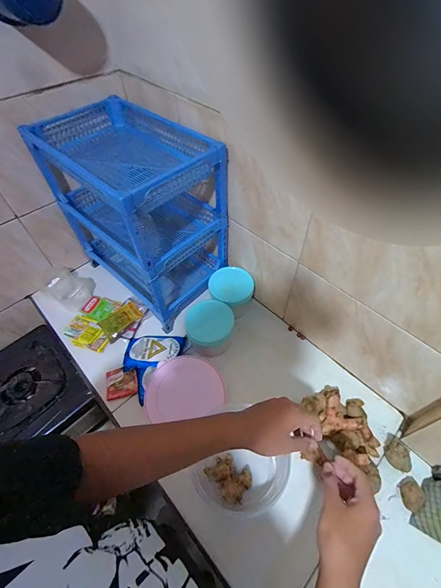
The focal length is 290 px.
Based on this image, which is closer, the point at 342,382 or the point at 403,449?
the point at 403,449

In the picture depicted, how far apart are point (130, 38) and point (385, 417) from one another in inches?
43.90

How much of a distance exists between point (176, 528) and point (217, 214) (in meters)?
0.682

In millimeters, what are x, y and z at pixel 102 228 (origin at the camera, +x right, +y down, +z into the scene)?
(-362, -203, 893)

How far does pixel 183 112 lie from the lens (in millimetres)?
725

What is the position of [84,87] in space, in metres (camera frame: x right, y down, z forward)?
(-0.350, -0.531, 0.733)

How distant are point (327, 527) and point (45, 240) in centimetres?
93.8

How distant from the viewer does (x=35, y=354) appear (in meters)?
0.894

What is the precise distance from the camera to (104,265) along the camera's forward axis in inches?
38.82

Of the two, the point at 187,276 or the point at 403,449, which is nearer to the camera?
the point at 403,449

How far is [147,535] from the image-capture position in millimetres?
398

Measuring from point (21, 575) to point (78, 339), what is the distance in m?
0.662

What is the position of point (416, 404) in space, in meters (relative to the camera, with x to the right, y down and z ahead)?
(0.443, 0.248, 0.646)

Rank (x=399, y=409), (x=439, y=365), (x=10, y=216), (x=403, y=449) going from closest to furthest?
(x=439, y=365), (x=403, y=449), (x=399, y=409), (x=10, y=216)

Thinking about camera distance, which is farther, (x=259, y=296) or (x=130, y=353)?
(x=259, y=296)

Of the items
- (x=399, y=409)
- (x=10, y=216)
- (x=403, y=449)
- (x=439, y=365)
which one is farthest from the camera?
(x=10, y=216)

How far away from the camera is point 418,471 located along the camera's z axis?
0.644 m

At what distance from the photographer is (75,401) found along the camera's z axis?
2.730 feet

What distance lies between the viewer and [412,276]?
468mm

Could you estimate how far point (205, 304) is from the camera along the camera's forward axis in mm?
795

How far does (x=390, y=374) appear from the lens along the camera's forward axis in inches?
26.00

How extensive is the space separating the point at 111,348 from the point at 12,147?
1.791 ft

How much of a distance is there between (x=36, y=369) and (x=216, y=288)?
58.2 centimetres
